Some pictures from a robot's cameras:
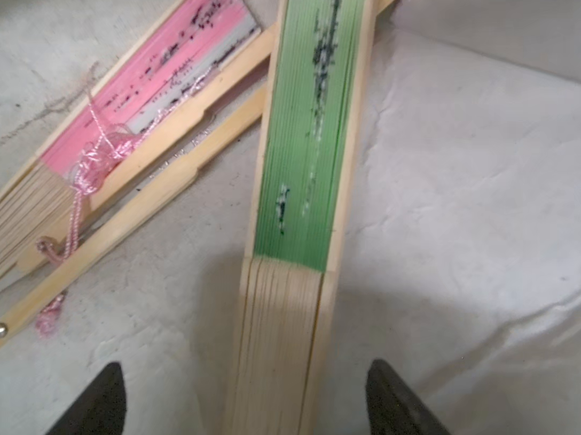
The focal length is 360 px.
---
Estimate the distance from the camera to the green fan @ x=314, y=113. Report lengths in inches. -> I'd estimate 3.7 inches.
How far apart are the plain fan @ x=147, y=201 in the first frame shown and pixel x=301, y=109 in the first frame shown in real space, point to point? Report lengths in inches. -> About 2.3 inches, straight-line.
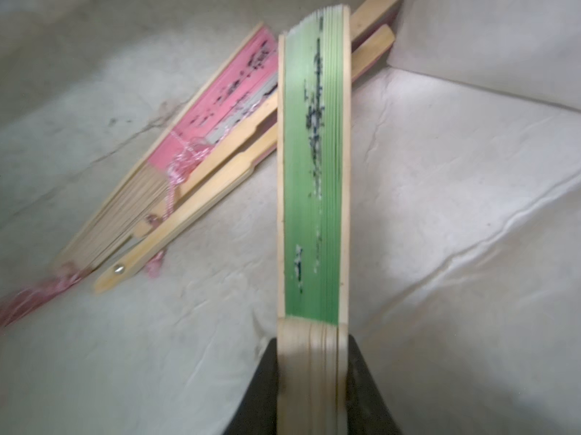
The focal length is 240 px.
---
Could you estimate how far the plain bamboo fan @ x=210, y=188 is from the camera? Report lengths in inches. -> It's roughly 4.5 inches from the lens.
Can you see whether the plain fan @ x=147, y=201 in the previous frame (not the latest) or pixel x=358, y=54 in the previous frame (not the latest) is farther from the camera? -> Farther: the plain fan @ x=147, y=201 in the previous frame (not the latest)
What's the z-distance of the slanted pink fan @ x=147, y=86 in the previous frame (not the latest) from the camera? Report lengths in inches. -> Looks like 4.1 inches.
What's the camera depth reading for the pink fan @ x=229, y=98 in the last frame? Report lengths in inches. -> It's 4.4 inches away.
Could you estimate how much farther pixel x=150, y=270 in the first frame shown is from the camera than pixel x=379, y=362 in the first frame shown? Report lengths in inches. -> Around 1.2 inches, I think.
